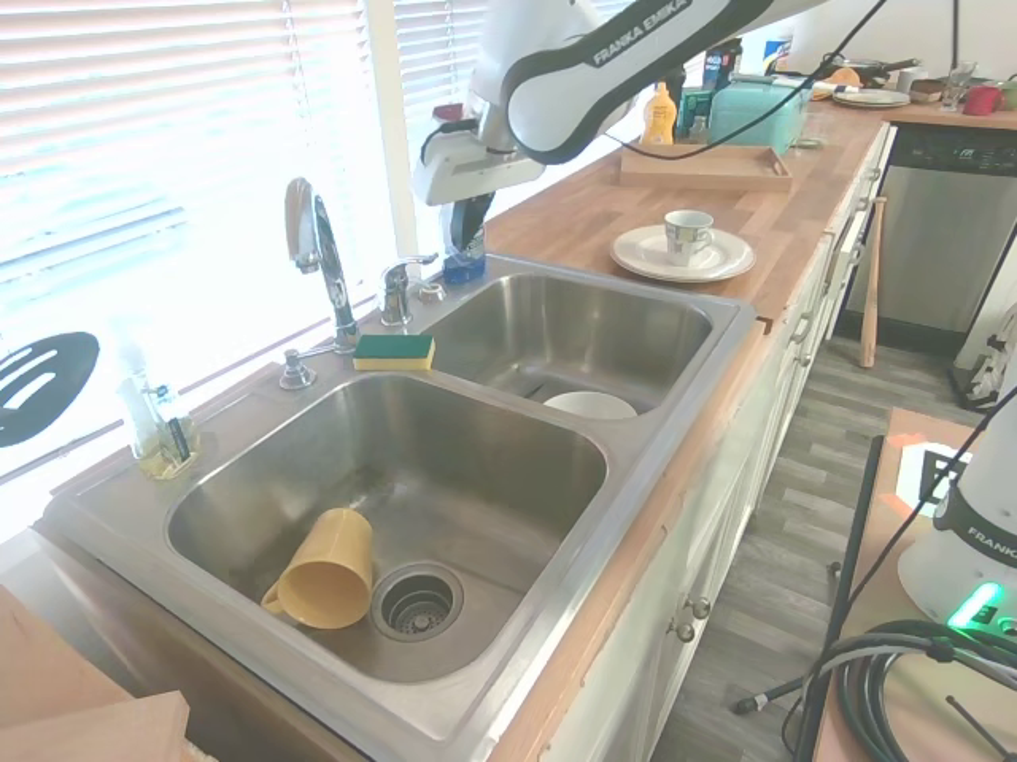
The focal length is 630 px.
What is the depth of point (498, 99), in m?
0.663
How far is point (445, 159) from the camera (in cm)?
68.3
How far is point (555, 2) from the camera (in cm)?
59.7
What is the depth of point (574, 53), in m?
0.531
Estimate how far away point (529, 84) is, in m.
0.552
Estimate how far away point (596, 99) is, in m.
0.542
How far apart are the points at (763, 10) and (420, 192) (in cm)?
38.3
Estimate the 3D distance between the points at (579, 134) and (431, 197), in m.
0.213
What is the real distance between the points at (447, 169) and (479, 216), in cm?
12.2
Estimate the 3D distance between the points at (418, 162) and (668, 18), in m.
0.310
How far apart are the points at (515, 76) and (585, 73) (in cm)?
6.7
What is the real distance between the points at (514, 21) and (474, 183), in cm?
18.4
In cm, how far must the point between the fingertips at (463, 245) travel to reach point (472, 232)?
3.2
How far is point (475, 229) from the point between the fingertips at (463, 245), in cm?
3.6
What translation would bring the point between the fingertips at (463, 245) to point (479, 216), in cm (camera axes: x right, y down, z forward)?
2.4, -2.8, -4.2
